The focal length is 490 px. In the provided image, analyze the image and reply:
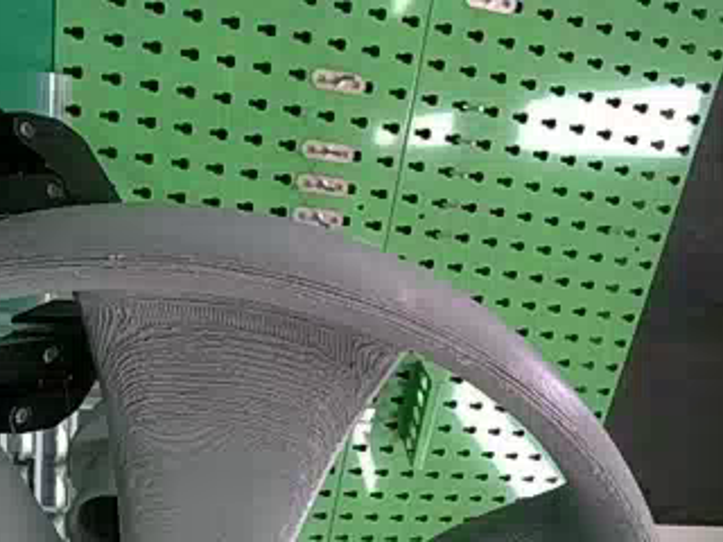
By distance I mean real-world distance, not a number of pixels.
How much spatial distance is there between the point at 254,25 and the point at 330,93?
0.452 feet

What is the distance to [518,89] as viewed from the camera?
759 mm

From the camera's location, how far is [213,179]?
2.309 ft

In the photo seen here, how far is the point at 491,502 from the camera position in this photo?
967mm

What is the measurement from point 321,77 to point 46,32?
0.36 meters

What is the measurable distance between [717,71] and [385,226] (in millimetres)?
595

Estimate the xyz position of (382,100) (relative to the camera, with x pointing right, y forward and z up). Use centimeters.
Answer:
(3.1, 72.3, 25.2)

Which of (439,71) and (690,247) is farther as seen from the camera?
(690,247)

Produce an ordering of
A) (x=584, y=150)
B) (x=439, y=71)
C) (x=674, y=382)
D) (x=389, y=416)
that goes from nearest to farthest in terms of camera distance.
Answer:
1. (x=439, y=71)
2. (x=584, y=150)
3. (x=389, y=416)
4. (x=674, y=382)

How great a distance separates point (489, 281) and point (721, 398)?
0.70 m

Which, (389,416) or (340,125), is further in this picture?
(389,416)

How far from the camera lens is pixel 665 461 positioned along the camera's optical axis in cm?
114.3

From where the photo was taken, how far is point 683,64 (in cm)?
80.1

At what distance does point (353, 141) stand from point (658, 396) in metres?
0.88

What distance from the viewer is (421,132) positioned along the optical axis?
0.76 metres

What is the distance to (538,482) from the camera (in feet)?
3.19

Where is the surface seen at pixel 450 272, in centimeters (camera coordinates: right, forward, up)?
(14.6, 81.8, -0.2)

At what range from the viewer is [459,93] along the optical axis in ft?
2.44

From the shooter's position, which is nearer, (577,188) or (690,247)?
(577,188)

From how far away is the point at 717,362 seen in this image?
3.566ft

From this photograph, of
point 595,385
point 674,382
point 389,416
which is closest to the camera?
point 389,416

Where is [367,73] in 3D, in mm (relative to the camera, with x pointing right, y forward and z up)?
(7, 709, 287)

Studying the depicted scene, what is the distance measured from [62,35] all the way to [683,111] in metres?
0.94
